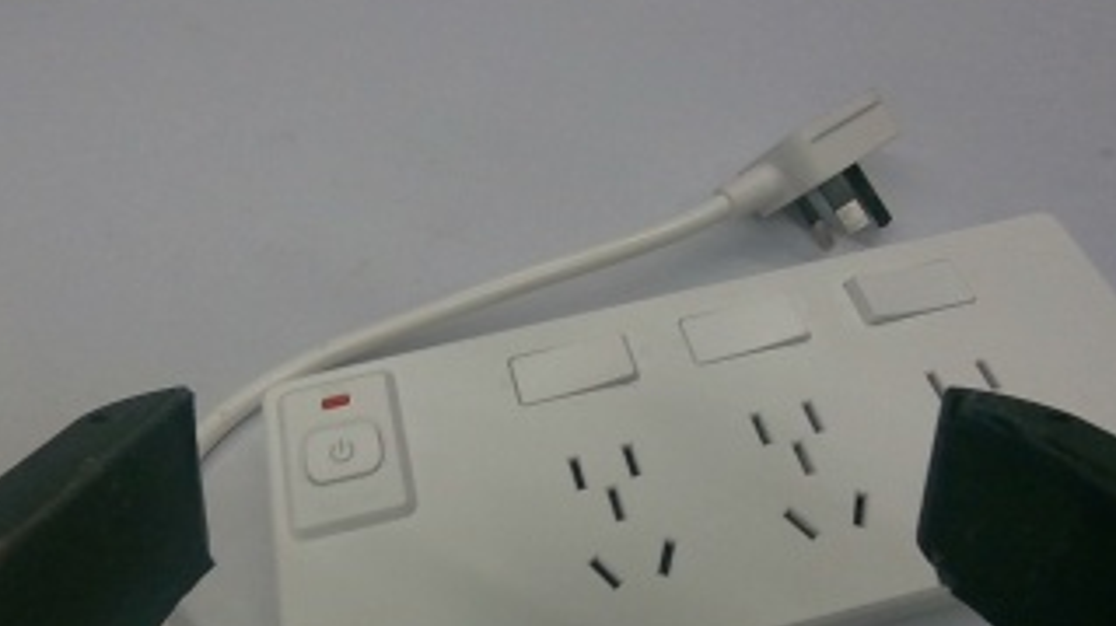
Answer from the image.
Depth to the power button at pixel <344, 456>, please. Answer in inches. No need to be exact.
approximately 7 in
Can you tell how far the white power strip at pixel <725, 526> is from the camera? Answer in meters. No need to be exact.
approximately 0.17 m
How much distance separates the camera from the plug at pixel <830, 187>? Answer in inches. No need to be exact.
approximately 9 in
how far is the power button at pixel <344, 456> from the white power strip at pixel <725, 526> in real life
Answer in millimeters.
approximately 87 mm
